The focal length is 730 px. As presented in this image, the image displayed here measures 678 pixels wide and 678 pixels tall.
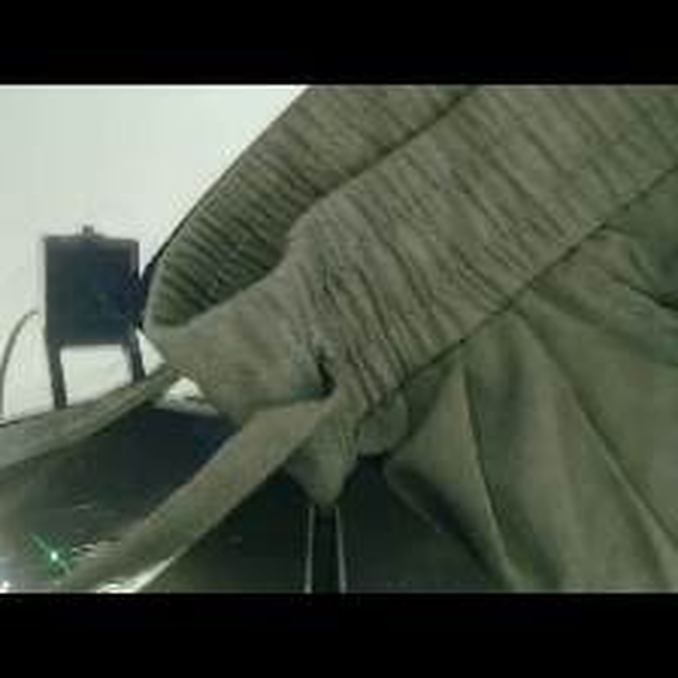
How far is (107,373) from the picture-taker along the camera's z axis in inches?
6.97

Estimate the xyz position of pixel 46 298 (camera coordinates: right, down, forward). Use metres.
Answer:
(-0.065, -0.013, 0.174)

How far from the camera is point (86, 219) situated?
17.5 cm

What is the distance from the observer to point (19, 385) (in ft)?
0.573

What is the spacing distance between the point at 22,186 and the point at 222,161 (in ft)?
0.156

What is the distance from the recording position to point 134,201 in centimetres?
17.8

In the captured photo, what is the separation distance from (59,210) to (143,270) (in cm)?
2.4

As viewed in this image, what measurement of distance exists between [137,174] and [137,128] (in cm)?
1.1

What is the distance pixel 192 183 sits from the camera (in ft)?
0.592

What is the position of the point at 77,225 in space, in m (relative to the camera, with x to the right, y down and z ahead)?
(-0.057, -0.030, 0.175)

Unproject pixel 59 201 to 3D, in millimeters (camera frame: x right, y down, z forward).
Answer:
(-61, -36, 173)

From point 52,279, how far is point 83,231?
0.045ft

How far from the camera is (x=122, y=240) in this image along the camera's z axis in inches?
6.98

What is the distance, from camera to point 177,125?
0.179 m

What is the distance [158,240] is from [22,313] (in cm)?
3.7

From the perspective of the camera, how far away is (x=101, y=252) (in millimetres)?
176

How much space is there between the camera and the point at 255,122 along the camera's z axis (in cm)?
18.2
